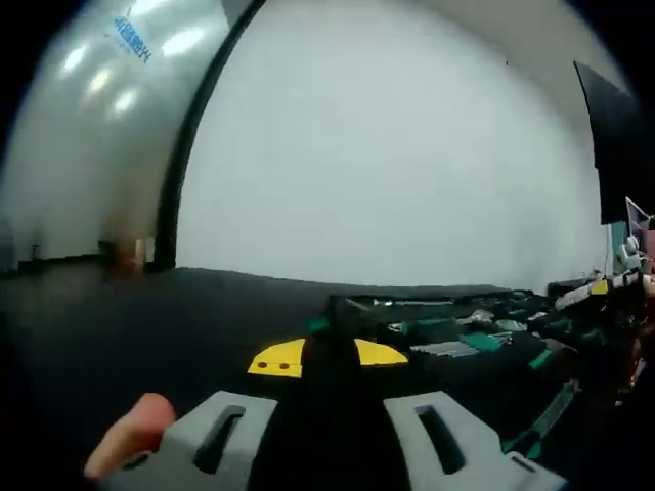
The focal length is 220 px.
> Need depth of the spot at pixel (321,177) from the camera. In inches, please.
That's 24.7 inches.
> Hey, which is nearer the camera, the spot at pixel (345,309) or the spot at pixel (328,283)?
The nearer one is the spot at pixel (345,309).
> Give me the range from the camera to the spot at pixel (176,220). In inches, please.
22.4 inches.
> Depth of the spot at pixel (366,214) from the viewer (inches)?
That's 25.7 inches.
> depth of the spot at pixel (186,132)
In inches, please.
Roughly 21.0 inches.
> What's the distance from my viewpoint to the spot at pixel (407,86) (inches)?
About 25.1 inches.
